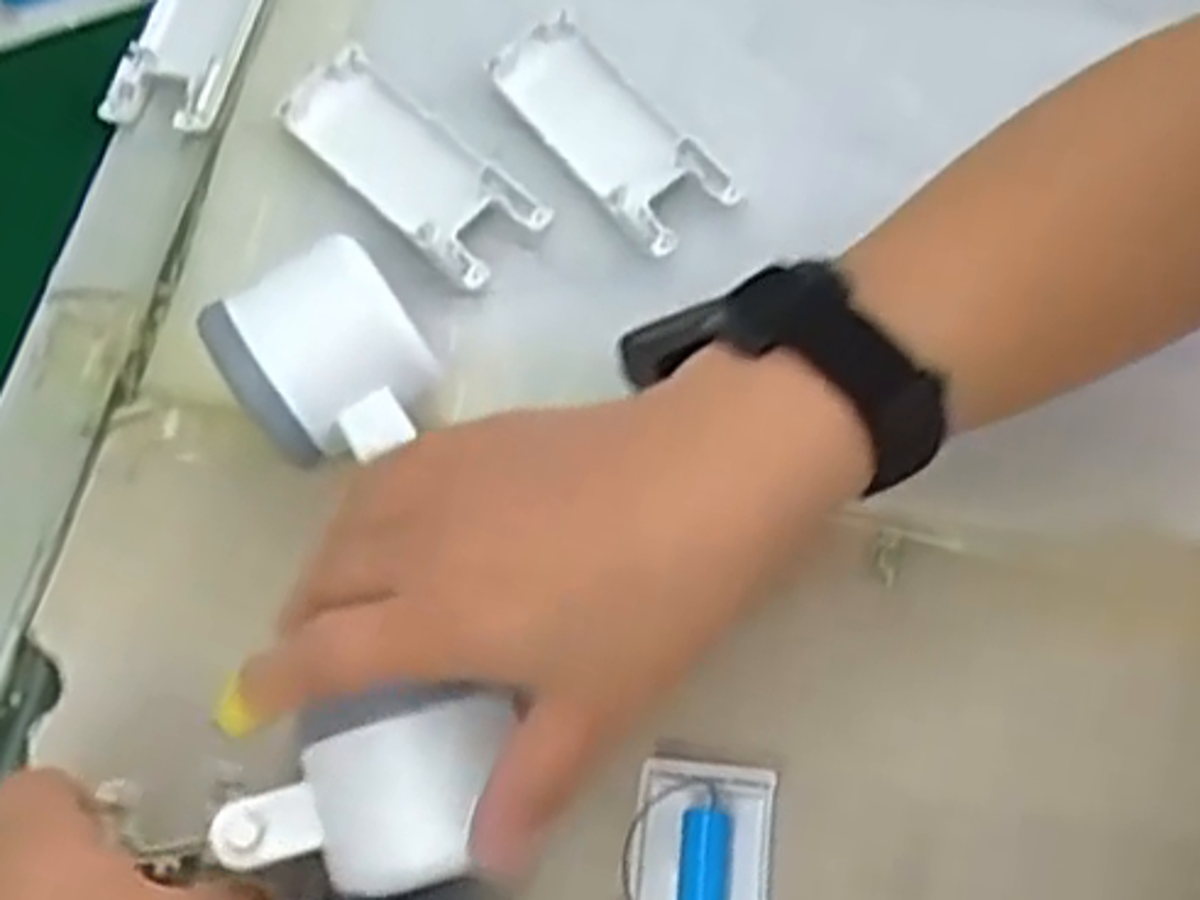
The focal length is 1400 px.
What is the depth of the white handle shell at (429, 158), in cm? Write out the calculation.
Edge pixels: (290, 92), (490, 278)
Real span ≈ 9.4 cm
Apparent span = √((490 − 290)² + (278 − 92)²) = 273 px
Depth = focal length × real span / apparent span = 1400 × 9.4 / 273 = 48.2 cm
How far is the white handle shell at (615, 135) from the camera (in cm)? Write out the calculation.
Edge pixels: (491, 63), (675, 247)
Real span ≈ 9.3 cm
Apparent span = √((675 − 491)² + (247 − 63)²) = 260 px
Depth = focal length × real span / apparent span = 1400 × 9.3 / 260 = 50.1 cm
